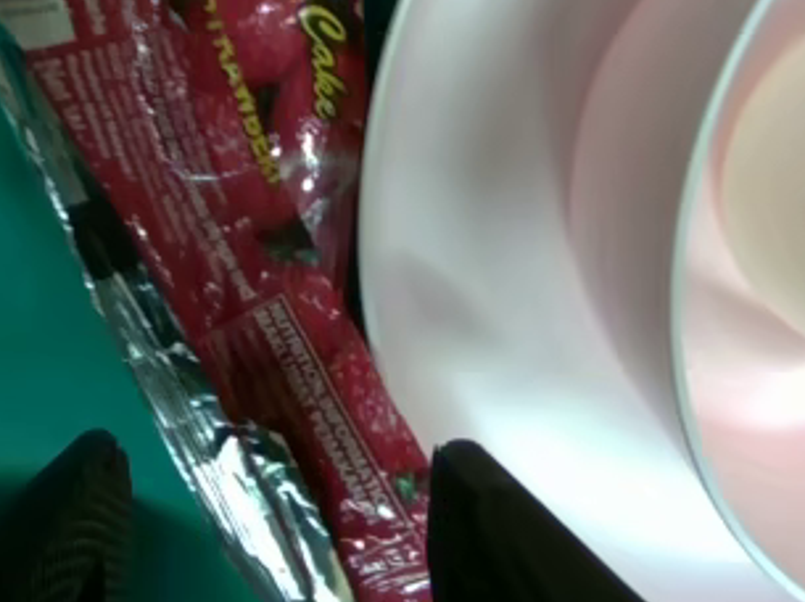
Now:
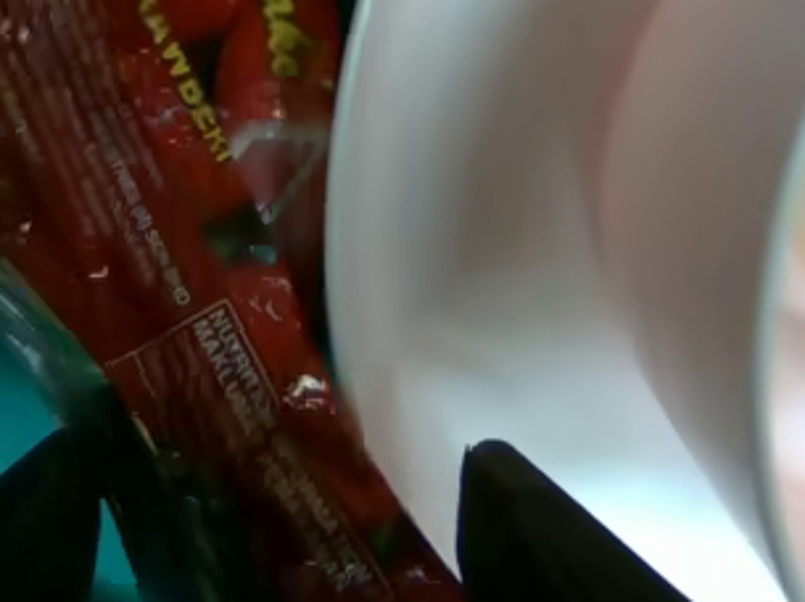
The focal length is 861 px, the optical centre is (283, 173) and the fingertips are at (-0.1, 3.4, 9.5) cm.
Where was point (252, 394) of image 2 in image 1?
[303, 367]
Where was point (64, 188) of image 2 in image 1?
[150, 203]
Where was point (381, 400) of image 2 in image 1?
[399, 345]
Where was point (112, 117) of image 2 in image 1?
[187, 145]
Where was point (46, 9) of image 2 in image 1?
[138, 56]
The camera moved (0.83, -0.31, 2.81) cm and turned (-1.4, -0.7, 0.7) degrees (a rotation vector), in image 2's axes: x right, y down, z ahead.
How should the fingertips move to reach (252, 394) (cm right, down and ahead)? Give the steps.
Same point in image 1: (303, 367)
Lens distortion: small
Corrected for the turn = (303, 367) rotated by (1.4, 0.7, -0.7) degrees = (316, 345)
Shift in x = 316 - 252 = 64 px
Pixels from centre = 316 - 283 = 33 px
Depth = (focal length * move right - pixels from centre * move ahead) / shift = (861 * 0.83 - 33 * 2.81) / 64 = (714.63 - 92.73) / 64 = 621.9 / 64 = 9.7 cm
Right of the camera = (x - centre x) * depth / focal length = (252 - 283) * 9.7 / 861 = -0.3 cm
Down from the camera = (y - centre y) * depth / focal length = (394 - 173) * 9.7 / 861 = 2.5 cm
Offset = (right, down, depth) - fingertips = (-0.3, 2.5, 9.7) - (-0.1, 3.4, 9.5) = (-0.2, -0.9, 0.2) cm
Would closing now pinch that exact spot? maybe
